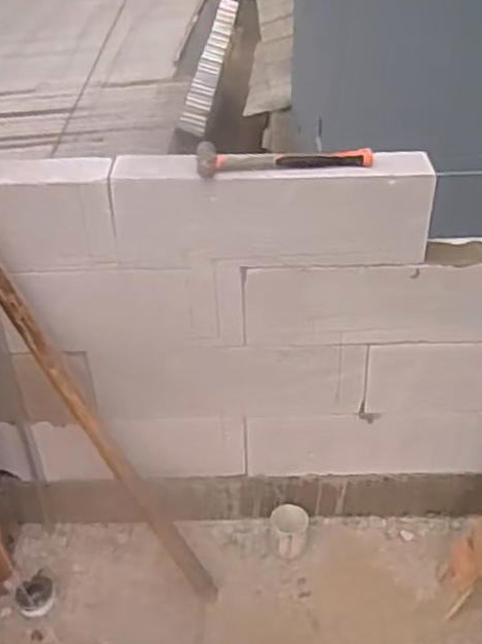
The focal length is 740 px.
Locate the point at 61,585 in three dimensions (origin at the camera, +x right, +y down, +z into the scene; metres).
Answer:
(-0.447, 0.652, 1.898)

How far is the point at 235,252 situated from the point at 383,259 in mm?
299

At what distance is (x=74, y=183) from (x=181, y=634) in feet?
3.495

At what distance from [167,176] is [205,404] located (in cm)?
63.5

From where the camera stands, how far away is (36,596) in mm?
1802

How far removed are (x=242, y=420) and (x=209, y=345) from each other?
0.808ft

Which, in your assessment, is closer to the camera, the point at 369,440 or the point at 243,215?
the point at 243,215

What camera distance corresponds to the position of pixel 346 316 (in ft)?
5.325

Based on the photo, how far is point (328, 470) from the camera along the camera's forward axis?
1.932 meters

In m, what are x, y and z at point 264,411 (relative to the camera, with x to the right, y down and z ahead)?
(0.056, 0.213, 1.806)

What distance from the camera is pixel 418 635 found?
1786 mm

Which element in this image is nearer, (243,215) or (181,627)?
(243,215)

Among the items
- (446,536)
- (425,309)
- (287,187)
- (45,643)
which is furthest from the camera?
(446,536)

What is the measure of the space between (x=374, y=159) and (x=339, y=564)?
3.418ft

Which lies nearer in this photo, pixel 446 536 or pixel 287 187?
pixel 287 187

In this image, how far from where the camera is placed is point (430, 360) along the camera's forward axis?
1.699 m

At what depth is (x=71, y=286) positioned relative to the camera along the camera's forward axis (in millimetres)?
1592

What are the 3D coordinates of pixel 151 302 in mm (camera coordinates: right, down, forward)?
(-196, -43, 1622)

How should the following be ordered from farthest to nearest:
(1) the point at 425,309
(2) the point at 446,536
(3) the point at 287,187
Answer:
(2) the point at 446,536
(1) the point at 425,309
(3) the point at 287,187

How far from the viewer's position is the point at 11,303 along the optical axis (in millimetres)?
1446

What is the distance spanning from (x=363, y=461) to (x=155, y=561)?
0.581 m

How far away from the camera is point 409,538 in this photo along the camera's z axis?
197.4cm

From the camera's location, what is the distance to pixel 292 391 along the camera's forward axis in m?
1.766
